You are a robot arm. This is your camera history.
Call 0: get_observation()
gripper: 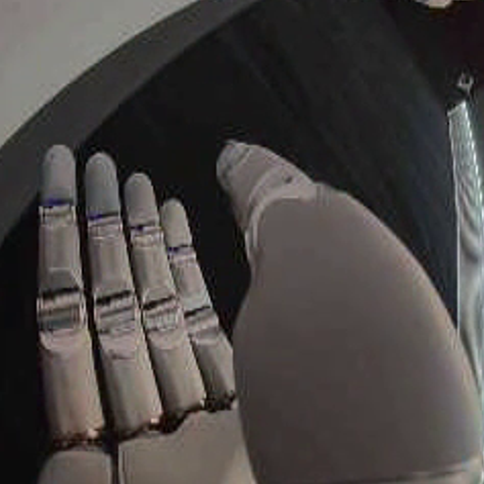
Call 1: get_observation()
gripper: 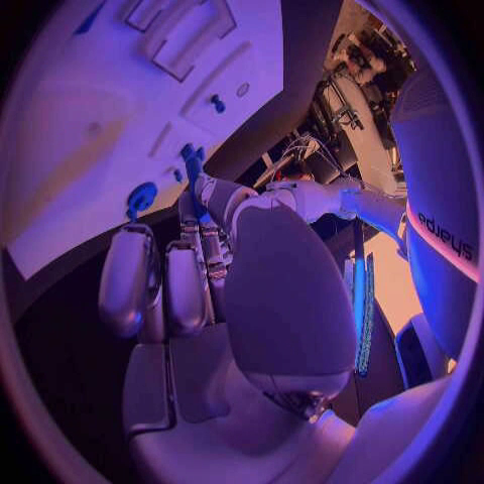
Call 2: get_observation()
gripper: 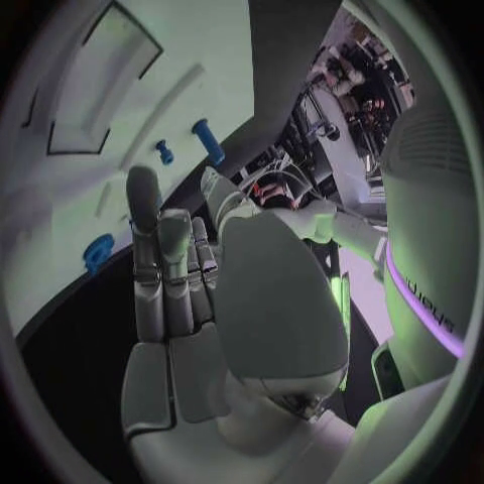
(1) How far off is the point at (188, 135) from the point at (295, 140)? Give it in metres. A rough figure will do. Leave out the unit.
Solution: 0.5
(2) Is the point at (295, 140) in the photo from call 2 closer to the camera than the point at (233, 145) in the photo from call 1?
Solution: no
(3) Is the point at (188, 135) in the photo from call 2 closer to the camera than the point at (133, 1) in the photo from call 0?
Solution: yes
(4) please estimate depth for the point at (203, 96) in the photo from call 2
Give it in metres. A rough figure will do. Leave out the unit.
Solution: 0.1
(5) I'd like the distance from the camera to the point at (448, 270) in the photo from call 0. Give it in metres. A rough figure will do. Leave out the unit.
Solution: 1.6
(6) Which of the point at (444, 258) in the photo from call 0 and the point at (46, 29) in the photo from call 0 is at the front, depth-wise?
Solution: point at (46, 29) in the photo from call 0
